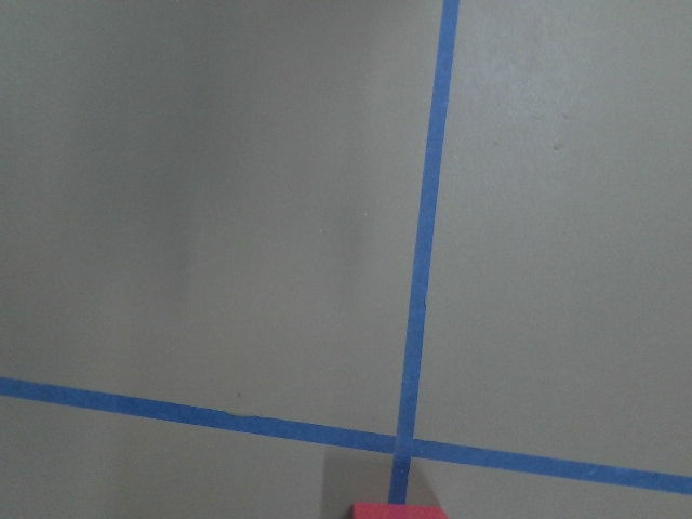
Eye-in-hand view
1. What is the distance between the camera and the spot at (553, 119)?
311 mm.
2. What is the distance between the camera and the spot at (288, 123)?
307 mm.
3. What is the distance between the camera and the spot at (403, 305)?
296 mm.
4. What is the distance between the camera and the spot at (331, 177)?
304 mm.
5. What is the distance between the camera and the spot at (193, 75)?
310 mm.
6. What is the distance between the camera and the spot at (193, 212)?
300 mm.
